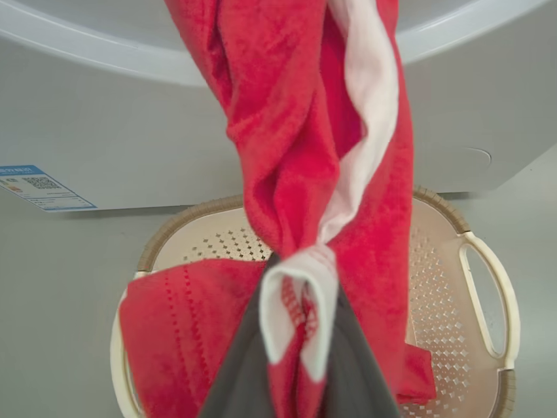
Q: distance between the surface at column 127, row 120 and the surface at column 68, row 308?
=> around 0.276 m
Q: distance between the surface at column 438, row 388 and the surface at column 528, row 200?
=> around 0.320 m
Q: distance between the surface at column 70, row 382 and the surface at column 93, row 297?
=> around 0.089 m
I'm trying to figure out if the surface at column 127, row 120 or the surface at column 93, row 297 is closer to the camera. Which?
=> the surface at column 127, row 120
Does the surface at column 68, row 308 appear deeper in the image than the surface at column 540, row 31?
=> yes
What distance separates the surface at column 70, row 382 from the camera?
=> around 0.356 m
